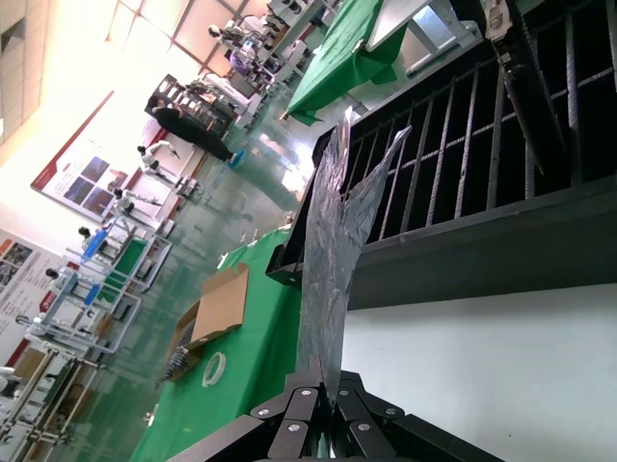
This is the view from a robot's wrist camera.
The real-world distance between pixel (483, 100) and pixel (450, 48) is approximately two hundred eleven centimetres.
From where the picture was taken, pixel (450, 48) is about two hundred twenty-eight centimetres away.
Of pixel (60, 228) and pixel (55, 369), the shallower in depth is pixel (55, 369).
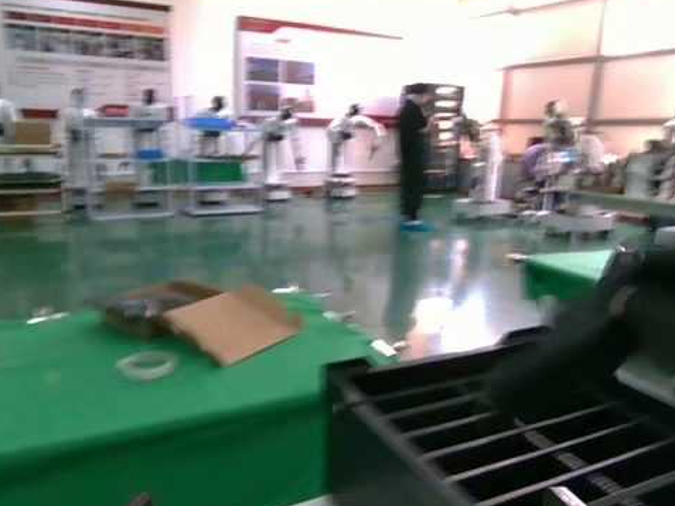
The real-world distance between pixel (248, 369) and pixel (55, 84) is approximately six hundred ninety-seven centimetres.
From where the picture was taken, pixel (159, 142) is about six hundred seventy-one centimetres away.
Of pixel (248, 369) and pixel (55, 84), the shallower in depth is pixel (248, 369).
